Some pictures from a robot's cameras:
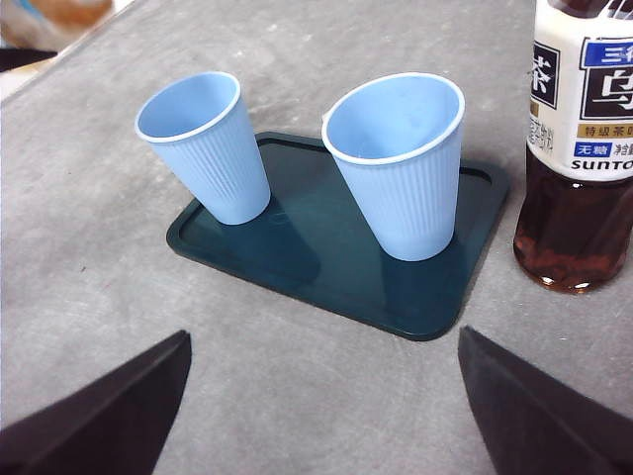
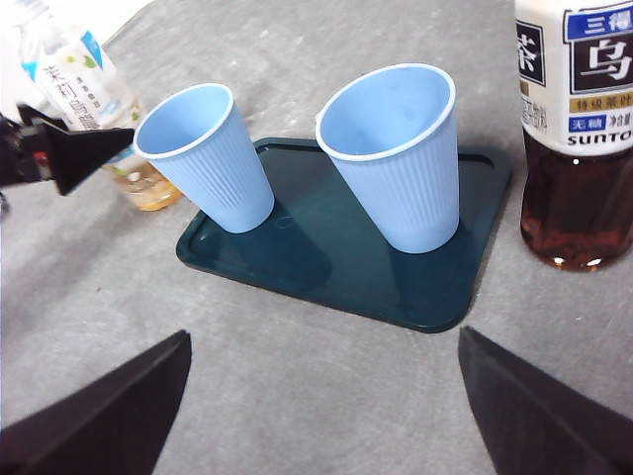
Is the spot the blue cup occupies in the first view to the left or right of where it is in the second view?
left
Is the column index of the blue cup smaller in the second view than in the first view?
no
